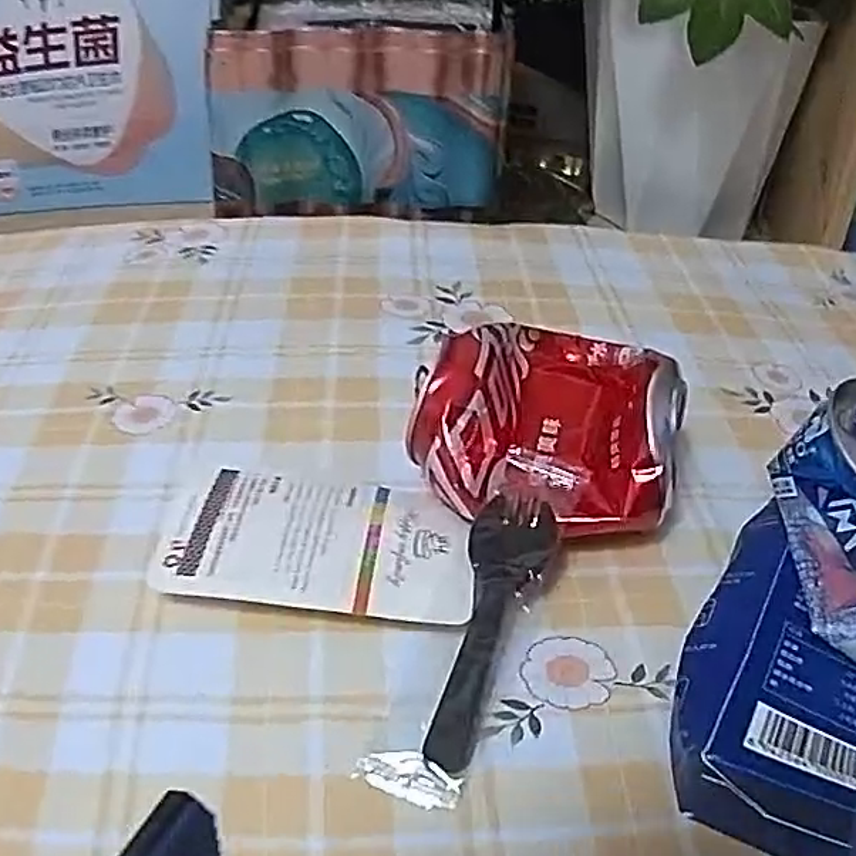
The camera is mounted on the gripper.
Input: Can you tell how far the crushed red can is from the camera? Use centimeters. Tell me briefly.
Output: Around 32.9 cm.
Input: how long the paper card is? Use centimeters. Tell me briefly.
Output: Around 10.8 cm long.
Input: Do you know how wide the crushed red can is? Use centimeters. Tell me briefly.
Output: 9.4 cm or so.
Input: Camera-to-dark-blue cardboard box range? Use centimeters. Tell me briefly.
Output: Looks like 22.6 cm.
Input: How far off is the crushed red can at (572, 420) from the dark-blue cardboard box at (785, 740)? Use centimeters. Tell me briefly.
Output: They're about 15.4 cm apart.
